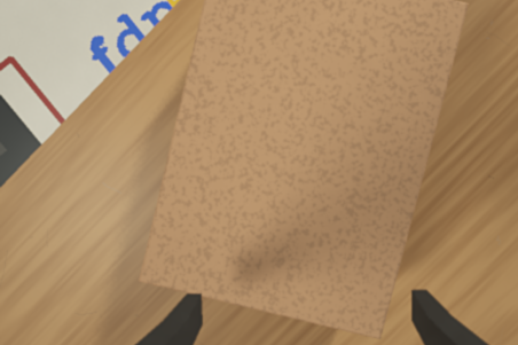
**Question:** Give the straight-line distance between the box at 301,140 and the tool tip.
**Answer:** 5.3 centimeters

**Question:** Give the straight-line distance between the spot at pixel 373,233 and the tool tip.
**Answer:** 3.6 centimeters

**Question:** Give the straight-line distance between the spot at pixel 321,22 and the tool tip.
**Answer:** 9.1 centimeters

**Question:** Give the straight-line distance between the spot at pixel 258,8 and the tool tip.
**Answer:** 9.7 centimeters

